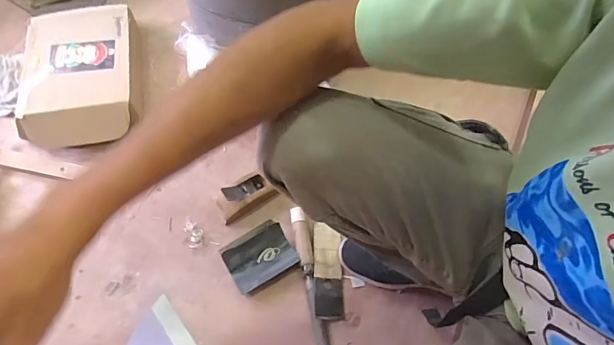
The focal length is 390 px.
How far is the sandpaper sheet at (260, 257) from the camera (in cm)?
68.2
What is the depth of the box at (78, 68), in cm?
81.0
